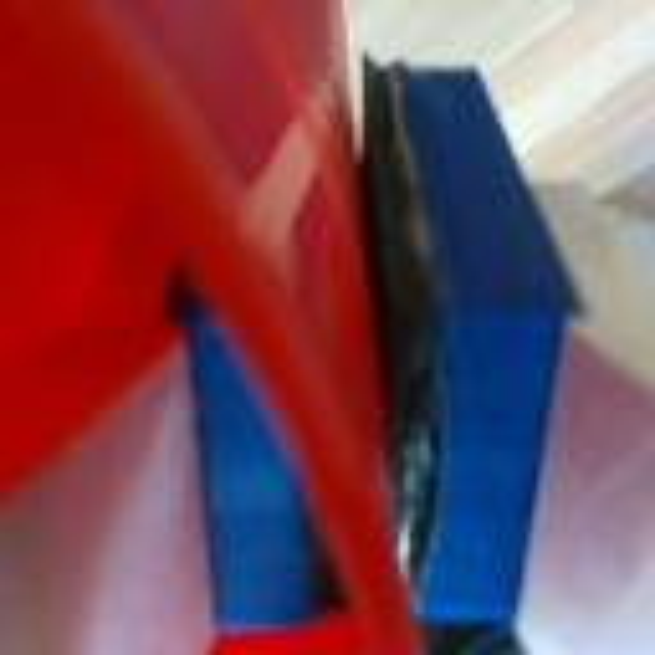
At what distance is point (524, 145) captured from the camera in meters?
0.493

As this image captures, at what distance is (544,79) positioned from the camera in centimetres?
46.0

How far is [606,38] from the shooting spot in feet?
1.470

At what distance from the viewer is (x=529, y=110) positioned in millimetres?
473

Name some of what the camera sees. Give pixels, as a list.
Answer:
- red cup (140, 232)

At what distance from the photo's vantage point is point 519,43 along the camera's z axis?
43.9 cm

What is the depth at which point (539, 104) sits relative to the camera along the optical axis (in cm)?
47.2

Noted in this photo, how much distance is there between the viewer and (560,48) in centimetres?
44.7

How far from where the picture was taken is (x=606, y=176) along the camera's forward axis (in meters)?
0.525
